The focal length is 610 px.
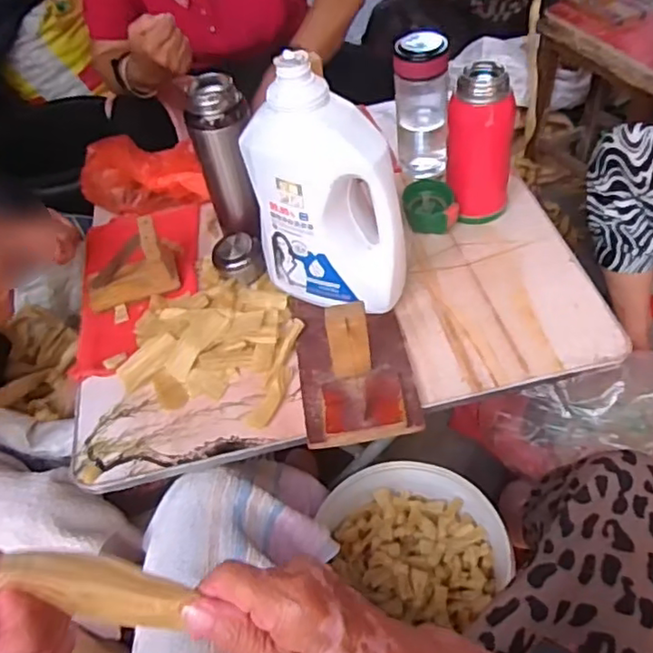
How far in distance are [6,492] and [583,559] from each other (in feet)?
1.932

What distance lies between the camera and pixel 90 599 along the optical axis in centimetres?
26.3

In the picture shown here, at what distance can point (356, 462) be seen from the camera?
843 mm

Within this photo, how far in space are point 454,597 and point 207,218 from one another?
62.5 cm

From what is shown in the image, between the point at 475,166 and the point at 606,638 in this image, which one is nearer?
the point at 606,638

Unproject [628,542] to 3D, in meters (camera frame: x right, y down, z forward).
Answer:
(0.267, 0.192, 0.520)

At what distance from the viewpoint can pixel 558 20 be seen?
1.303 meters

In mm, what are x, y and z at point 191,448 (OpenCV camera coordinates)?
(-139, 127, 634)

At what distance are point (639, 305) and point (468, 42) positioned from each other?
748 mm

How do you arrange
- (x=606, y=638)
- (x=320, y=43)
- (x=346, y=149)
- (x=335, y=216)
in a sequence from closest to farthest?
(x=606, y=638), (x=346, y=149), (x=335, y=216), (x=320, y=43)

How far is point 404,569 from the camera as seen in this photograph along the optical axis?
78.1 cm

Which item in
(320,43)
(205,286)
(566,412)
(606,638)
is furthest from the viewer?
(320,43)

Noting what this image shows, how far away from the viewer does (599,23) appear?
1.267 meters

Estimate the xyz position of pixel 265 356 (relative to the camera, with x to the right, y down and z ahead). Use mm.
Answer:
(-68, 36, 694)

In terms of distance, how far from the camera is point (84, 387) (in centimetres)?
70.5

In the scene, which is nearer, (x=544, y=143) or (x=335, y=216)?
(x=335, y=216)

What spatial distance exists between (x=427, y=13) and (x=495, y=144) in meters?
0.797

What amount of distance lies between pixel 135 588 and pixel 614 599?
408 mm

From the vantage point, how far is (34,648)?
0.256 metres

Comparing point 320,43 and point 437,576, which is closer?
point 437,576

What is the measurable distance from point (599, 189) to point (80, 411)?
2.970ft

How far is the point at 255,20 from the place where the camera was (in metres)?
1.263

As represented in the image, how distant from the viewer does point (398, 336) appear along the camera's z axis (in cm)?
68.7
